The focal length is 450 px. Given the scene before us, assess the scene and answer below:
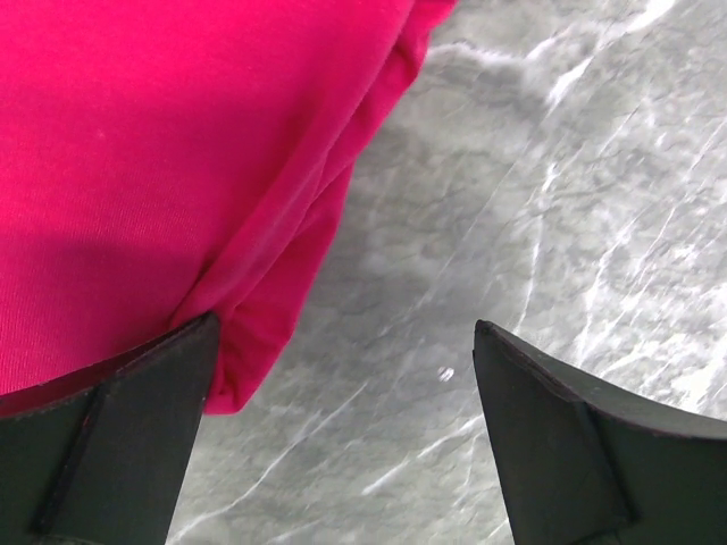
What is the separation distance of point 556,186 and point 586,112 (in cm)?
2.8

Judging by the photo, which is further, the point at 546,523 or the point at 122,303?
the point at 122,303

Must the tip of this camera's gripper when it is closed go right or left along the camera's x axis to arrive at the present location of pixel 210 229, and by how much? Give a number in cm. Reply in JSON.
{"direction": "left", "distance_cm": 4.2}

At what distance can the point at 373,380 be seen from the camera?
0.18 meters

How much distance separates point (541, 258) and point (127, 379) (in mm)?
151

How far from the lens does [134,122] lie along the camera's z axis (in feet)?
0.42

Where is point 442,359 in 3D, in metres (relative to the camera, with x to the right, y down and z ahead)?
(0.033, 0.035, 0.184)

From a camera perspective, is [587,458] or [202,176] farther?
[202,176]

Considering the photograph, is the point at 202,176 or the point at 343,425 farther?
the point at 343,425

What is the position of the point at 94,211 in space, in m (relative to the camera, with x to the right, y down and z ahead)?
(-0.081, -0.019, 0.133)

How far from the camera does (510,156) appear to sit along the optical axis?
161mm

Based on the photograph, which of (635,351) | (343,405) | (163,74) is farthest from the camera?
(635,351)

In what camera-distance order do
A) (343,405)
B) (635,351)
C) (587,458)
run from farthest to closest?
(635,351)
(343,405)
(587,458)

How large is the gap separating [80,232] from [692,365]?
0.27 meters

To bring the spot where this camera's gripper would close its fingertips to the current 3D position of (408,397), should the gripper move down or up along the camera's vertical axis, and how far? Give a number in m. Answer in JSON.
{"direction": "down", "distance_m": 0.034}

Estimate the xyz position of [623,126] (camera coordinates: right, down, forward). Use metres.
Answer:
(0.100, -0.057, 0.168)

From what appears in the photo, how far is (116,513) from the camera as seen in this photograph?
9.0 centimetres

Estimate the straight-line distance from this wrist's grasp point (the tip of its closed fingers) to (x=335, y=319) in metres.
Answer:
0.02

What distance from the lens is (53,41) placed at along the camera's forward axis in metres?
0.12

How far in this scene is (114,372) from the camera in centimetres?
9.4

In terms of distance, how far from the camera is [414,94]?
14.7 cm

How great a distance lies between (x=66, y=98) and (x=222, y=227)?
0.06 m

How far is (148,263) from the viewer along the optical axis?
0.14 m

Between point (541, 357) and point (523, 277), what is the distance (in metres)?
0.08

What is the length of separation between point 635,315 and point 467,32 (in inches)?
5.67

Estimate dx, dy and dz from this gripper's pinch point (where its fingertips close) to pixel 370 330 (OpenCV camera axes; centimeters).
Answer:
(0.9, 0.4, 2.2)

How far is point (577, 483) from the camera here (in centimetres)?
7.6
